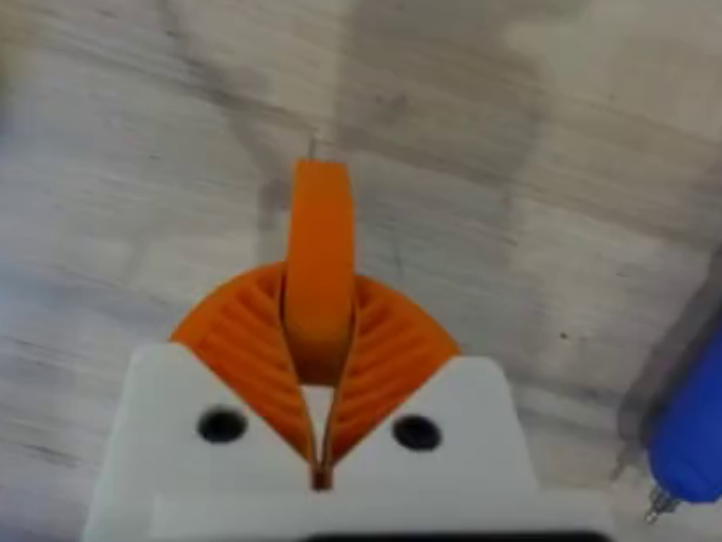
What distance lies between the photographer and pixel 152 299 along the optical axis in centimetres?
29.1

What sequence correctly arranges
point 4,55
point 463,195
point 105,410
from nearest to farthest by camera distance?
point 4,55 → point 463,195 → point 105,410

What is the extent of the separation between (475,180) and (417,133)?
3.4 centimetres

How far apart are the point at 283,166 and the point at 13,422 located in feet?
0.63

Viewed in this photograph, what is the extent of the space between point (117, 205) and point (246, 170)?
5.8cm

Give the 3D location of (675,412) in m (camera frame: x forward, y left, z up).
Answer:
(0.318, -0.144, -0.065)

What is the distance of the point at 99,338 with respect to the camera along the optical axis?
29.8cm

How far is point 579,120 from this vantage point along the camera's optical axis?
0.28 m

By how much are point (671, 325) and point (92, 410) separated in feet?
0.94

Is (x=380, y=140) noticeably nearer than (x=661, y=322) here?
Yes

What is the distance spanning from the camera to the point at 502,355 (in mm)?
331

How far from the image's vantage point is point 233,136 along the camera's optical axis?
261mm

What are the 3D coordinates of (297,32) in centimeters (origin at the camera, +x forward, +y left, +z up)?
(24.4, 2.5, 9.2)

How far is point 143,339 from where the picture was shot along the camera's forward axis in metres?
0.30

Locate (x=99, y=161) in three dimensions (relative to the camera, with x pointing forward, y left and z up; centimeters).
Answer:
(25.9, 10.9, 4.6)

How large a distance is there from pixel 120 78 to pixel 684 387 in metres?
0.29

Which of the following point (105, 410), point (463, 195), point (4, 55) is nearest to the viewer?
point (4, 55)

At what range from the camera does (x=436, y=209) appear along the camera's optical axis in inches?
11.29

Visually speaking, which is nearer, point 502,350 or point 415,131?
point 415,131

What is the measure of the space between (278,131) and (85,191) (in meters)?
0.09

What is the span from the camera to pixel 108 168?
261mm

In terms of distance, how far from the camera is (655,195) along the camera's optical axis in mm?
295

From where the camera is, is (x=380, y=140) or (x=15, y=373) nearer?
(x=380, y=140)
